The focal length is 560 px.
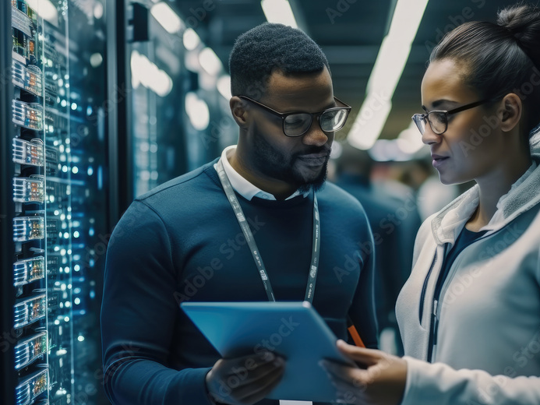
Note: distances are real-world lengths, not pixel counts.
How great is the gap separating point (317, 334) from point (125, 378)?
634mm

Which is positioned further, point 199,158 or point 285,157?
point 199,158

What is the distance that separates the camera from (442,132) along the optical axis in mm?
1294

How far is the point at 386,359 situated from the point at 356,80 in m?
7.89

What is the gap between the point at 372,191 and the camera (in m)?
4.07

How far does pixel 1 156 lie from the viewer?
4.82 feet

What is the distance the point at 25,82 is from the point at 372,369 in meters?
1.25

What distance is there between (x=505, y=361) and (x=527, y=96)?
608 millimetres

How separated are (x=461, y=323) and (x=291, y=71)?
804mm

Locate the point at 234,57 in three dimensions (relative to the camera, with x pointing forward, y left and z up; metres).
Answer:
(1.72, 0.11, 0.45)

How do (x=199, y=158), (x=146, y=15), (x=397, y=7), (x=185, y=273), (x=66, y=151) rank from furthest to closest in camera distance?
1. (x=199, y=158)
2. (x=397, y=7)
3. (x=146, y=15)
4. (x=66, y=151)
5. (x=185, y=273)

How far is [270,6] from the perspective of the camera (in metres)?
4.08

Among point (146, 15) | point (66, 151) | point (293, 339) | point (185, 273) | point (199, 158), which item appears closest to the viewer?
point (293, 339)

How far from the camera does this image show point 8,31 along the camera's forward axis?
4.87 feet

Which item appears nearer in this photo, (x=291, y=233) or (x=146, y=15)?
(x=291, y=233)

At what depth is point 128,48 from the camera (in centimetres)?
262

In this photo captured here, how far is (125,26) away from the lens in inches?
102

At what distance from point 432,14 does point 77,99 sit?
12.9ft

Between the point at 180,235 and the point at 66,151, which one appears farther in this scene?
the point at 66,151

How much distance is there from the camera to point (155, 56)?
3.58m

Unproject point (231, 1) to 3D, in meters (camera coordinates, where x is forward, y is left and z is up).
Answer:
(4.64, 0.32, 1.67)

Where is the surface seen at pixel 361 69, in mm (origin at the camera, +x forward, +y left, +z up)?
(7743, -1278, 1860)

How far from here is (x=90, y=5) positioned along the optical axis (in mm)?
2389
